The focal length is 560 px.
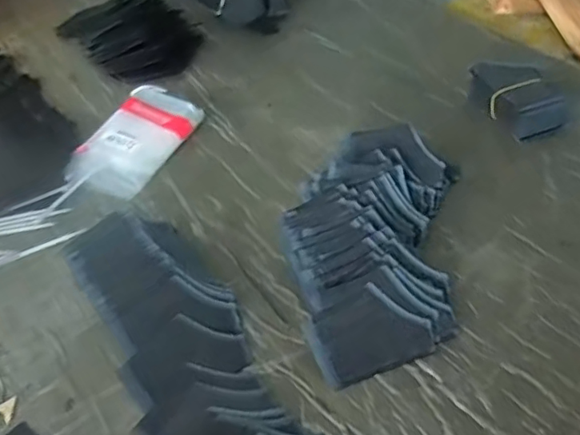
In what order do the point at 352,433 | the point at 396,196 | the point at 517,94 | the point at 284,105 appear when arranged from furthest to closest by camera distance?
the point at 284,105 → the point at 517,94 → the point at 396,196 → the point at 352,433

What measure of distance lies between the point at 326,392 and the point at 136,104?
447mm

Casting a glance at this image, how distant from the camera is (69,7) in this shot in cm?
93.8

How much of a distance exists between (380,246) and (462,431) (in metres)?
0.173

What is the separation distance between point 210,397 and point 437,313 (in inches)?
8.56

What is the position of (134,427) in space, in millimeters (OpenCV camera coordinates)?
(-132, 178, 480)

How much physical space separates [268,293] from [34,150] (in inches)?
13.75

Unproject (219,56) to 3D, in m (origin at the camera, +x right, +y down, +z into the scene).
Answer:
(-0.105, -0.241, 0.834)

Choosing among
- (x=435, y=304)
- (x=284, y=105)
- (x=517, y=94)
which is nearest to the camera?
(x=435, y=304)

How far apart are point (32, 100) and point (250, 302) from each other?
17.75 inches

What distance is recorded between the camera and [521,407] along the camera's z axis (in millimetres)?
467

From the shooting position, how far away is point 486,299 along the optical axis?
1.759 ft

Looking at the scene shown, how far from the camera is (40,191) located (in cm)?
66.4

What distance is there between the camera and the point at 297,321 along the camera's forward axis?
0.536 m

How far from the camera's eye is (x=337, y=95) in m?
0.752

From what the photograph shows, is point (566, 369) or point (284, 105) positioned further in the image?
point (284, 105)

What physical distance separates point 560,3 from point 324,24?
354mm

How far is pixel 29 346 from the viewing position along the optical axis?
0.540m

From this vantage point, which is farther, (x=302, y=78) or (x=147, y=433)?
(x=302, y=78)

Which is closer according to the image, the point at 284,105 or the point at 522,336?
the point at 522,336

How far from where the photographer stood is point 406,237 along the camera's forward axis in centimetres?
56.8

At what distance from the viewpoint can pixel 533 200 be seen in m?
0.612

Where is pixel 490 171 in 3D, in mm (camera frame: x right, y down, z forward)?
(231, -53, 640)
